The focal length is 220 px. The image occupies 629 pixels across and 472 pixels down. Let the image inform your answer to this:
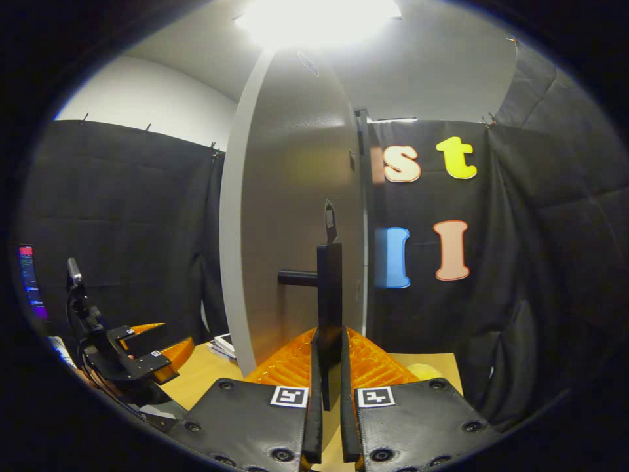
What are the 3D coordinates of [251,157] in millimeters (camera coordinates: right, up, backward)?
(-34, 47, -100)

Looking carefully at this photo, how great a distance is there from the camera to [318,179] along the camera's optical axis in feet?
0.617

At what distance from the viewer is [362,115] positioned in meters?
0.427

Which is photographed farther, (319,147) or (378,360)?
(319,147)

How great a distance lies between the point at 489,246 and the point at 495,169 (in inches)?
17.51

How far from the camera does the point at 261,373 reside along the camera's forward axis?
0.079 meters

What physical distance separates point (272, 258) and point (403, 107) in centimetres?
129.4

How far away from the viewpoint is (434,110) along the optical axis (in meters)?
0.859

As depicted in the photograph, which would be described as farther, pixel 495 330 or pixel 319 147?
pixel 495 330

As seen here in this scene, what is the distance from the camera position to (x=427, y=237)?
0.840m

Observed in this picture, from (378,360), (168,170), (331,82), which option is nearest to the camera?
(378,360)

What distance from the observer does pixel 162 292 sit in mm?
923

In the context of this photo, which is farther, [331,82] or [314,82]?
[331,82]

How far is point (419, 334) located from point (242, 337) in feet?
3.222

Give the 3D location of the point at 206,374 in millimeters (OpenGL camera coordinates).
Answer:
(-424, -584, -548)

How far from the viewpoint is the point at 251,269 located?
0.326 feet

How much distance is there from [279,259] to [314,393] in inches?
3.29

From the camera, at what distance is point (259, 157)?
0.350 feet

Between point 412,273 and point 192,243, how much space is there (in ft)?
3.966

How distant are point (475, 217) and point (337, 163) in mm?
855

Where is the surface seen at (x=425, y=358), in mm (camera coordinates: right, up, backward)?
(454, -586, -646)

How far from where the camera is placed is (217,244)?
1.051 metres

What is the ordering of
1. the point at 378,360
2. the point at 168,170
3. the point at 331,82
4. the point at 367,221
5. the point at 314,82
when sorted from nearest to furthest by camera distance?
the point at 378,360 < the point at 314,82 < the point at 331,82 < the point at 367,221 < the point at 168,170
